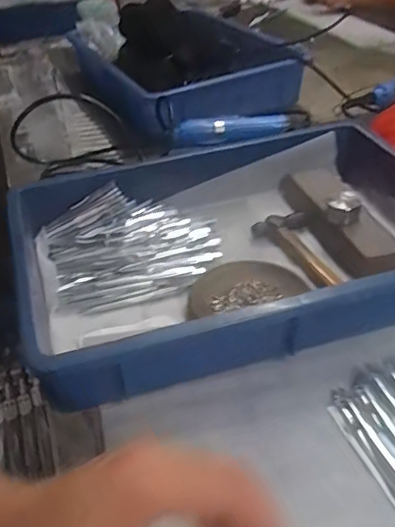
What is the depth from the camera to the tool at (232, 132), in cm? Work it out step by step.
Opposite edges: (172, 135), (309, 124)
Actual size across the view ≈ 20.1 cm
Size in the image = sqrt((309 - 172)^2 + (135 - 124)^2) = 137 px
Focal length ≈ 530 px
Depth = focal length * actual size / size in the image = 530 * 20.1 / 137 = 77.8 cm
